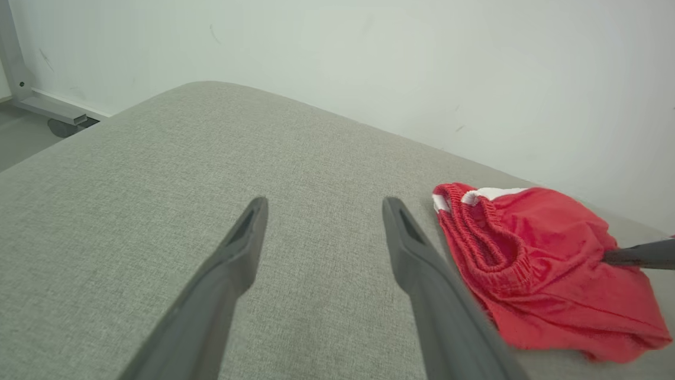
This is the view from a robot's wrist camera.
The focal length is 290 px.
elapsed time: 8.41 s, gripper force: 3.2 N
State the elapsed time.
The elapsed time is 8.41 s.
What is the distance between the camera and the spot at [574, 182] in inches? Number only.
25.7
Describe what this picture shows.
A crumpled red garment with white trim lies on a grey surface beside a pale wall, with two gripper fingers in the foreground and another dark tool touching the cloth at the right.
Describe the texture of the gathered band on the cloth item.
Ribbed, stretchy-looking knit
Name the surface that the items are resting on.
A grey, fabric-like surface
